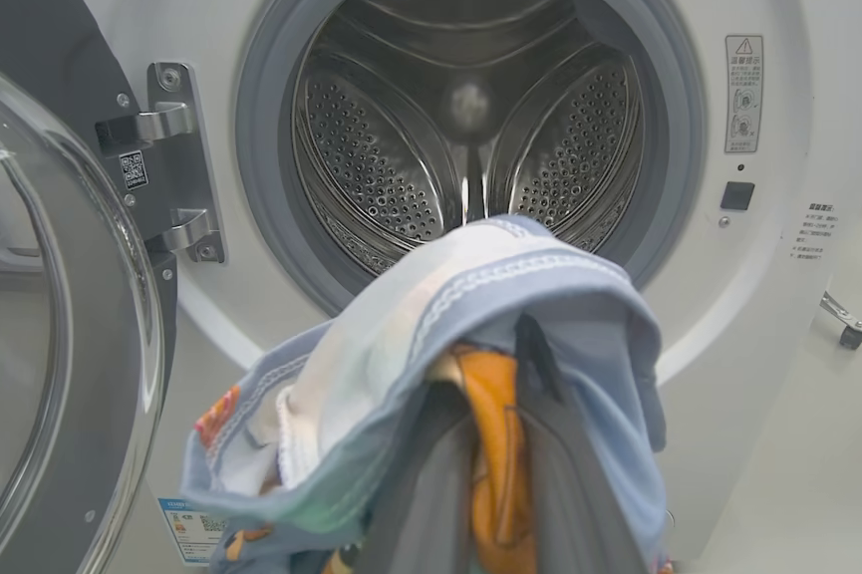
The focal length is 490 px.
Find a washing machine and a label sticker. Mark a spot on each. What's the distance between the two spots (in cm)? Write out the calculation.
Washing machine: pixel (206, 90), depth ≈ 31.0 cm
Label sticker: pixel (742, 45), depth ≈ 31.6 cm
Gap across the image ≈ 34.9 cm
Depth gap = 31.6 − 31.0 = 0.6 cm
Distance = √(gap across the image² + depth gap²) = √(34.9² + 0.6²) = 34.9 cm
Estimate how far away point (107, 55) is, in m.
0.249
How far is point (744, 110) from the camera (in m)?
0.336
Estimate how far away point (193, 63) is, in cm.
30.2
